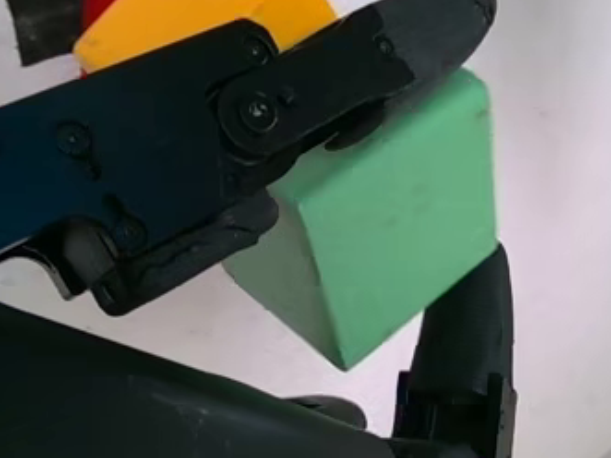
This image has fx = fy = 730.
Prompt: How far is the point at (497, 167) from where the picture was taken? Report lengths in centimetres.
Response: roughly 40.6 cm

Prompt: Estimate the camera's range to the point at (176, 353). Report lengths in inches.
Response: roughly 12.2 in

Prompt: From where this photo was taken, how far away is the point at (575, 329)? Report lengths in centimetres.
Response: roughly 55.9 cm

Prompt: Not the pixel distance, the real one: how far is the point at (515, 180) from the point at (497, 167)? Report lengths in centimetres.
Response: roughly 2.4 cm

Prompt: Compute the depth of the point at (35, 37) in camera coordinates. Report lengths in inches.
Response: roughly 8.9 in

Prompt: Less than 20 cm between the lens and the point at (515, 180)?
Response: nope

